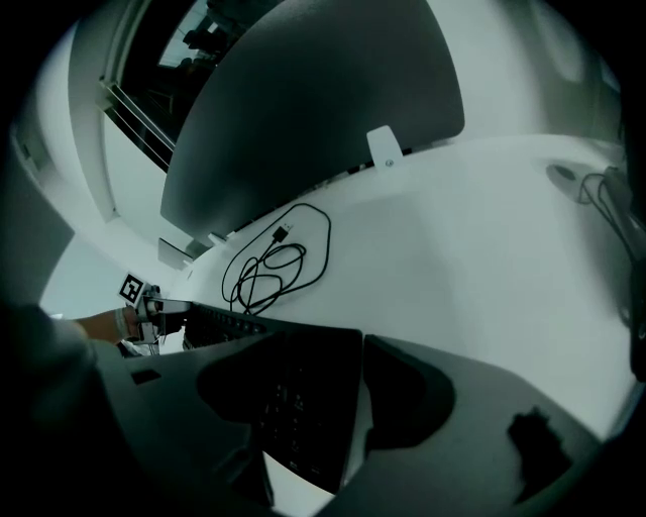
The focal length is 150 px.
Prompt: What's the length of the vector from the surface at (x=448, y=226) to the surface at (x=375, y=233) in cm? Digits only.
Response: 7.0

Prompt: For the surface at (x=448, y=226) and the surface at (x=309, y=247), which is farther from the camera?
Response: surface at (x=309, y=247)

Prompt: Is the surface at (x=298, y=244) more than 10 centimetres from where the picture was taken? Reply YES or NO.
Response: YES.

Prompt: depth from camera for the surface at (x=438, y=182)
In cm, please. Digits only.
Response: 13.9

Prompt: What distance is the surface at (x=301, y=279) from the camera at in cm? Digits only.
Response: 17.8

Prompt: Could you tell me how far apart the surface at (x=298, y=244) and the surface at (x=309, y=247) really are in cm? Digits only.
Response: 2.0

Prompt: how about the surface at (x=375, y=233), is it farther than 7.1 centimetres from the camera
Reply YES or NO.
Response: YES.

